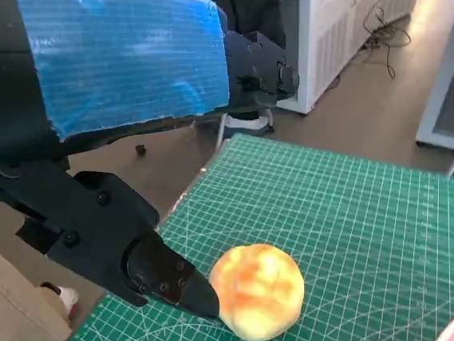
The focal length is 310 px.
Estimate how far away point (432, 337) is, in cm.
24.2
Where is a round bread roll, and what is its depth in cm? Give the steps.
Pixel: (257, 290)
Opposite edges: (246, 245), (273, 338)
Apparent size = sqrt((273 - 246)^2 + (338 - 245)^2) = 97 px
Physical size ≈ 7.4 cm
Depth = focal length * physical size / apparent size = 310 * 7.4 / 97 = 23.6 cm
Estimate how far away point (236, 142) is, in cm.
46.0
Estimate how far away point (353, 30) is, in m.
1.924
